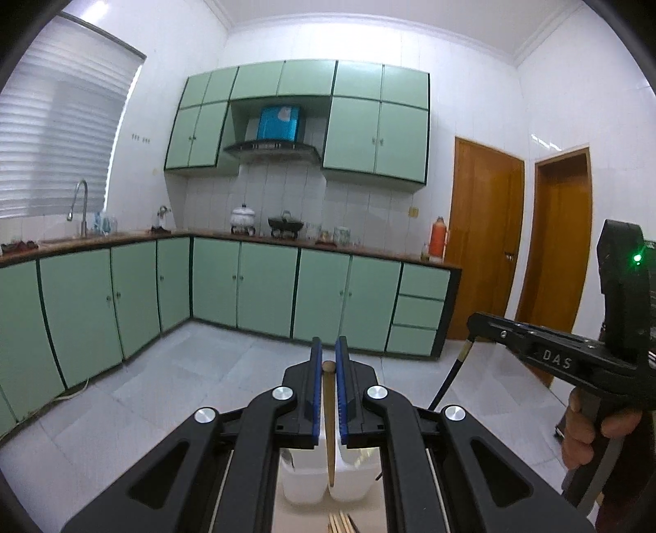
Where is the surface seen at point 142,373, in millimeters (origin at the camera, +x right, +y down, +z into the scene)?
(-1106, 558, 1119)

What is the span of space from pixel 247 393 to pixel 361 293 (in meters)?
1.002

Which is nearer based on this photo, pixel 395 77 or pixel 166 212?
pixel 395 77

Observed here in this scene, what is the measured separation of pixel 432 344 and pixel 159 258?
2090mm

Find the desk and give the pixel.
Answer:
[369, 517]

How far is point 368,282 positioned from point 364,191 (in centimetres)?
89.3

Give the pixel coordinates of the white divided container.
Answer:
[306, 488]

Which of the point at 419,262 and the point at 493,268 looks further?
the point at 493,268

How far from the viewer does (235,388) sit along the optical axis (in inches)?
49.12

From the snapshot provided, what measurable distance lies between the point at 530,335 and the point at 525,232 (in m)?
2.690

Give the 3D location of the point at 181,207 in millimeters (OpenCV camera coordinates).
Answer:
(-1539, -753, 2239)

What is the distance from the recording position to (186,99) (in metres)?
1.664

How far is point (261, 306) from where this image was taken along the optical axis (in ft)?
6.128

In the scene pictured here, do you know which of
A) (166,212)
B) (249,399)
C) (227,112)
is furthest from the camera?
(166,212)

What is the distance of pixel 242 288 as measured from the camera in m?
1.855

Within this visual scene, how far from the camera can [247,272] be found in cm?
182.5

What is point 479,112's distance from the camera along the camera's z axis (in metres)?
1.815

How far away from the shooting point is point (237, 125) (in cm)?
191.7

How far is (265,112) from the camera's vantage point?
5.848 feet
